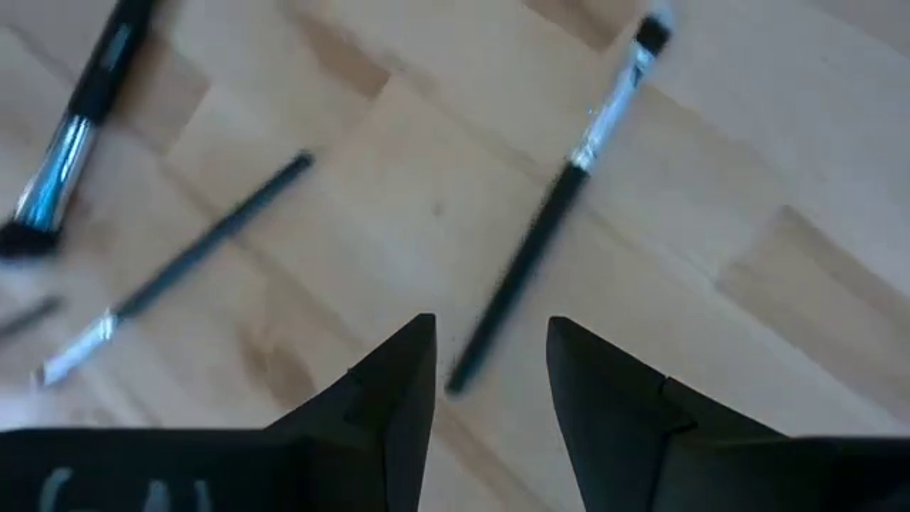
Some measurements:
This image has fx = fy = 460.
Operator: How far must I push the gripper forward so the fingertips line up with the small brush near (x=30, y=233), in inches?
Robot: 3 inches
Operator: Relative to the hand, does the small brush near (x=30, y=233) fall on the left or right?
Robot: left
